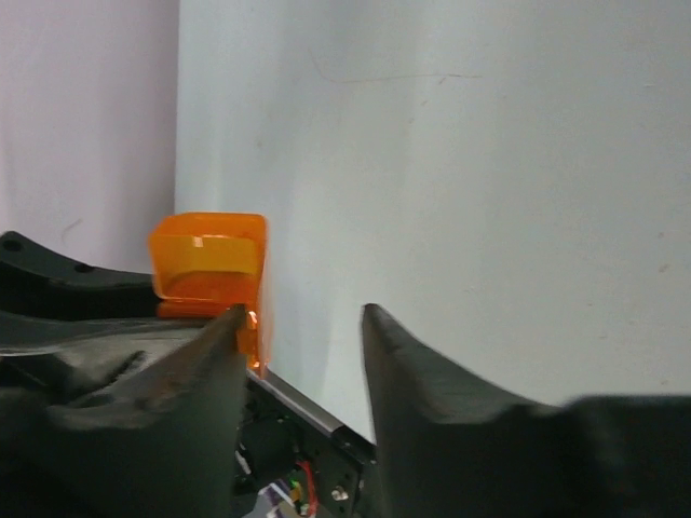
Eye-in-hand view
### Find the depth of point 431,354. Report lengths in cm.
Close to 10.2 cm.

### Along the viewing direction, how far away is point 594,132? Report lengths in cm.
Its depth is about 27.0 cm.

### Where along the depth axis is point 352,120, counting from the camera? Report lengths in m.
The camera is 0.381 m from point 352,120.

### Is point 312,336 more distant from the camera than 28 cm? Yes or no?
Yes

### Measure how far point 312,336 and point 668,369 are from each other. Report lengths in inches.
That's roughly 11.0 in.

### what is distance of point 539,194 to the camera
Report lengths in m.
0.294 m.

